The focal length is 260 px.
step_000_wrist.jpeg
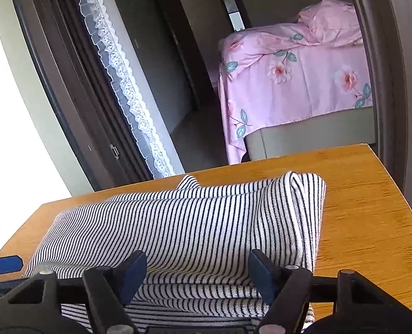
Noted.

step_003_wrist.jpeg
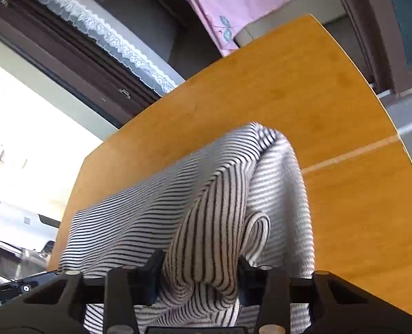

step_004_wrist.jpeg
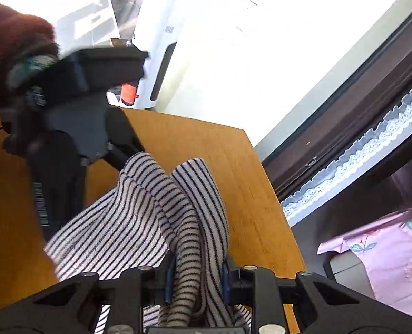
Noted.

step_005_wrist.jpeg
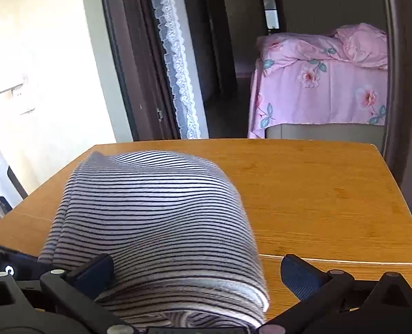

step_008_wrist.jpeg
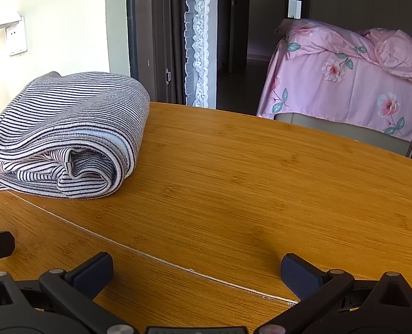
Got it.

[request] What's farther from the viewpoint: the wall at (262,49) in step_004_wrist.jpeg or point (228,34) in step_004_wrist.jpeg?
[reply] point (228,34) in step_004_wrist.jpeg
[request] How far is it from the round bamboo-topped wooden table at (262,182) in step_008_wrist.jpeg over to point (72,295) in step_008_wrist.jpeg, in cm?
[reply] 19
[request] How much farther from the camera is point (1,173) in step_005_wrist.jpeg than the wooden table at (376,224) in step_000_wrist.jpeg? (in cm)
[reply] 48
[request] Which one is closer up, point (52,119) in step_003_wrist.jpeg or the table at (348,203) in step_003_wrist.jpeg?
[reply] table at (348,203) in step_003_wrist.jpeg
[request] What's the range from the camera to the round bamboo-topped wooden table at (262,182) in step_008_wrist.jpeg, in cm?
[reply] 23
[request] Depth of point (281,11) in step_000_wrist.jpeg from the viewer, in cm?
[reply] 254
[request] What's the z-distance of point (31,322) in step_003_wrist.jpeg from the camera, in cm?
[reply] 5
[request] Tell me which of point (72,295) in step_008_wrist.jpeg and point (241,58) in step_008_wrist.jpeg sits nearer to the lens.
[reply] point (72,295) in step_008_wrist.jpeg
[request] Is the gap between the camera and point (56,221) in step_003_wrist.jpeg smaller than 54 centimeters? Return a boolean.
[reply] False
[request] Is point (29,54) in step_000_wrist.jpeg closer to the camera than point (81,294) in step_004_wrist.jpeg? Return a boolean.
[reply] False
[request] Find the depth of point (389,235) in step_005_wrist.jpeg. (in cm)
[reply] 21
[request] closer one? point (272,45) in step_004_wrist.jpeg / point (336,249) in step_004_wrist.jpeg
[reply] point (272,45) in step_004_wrist.jpeg
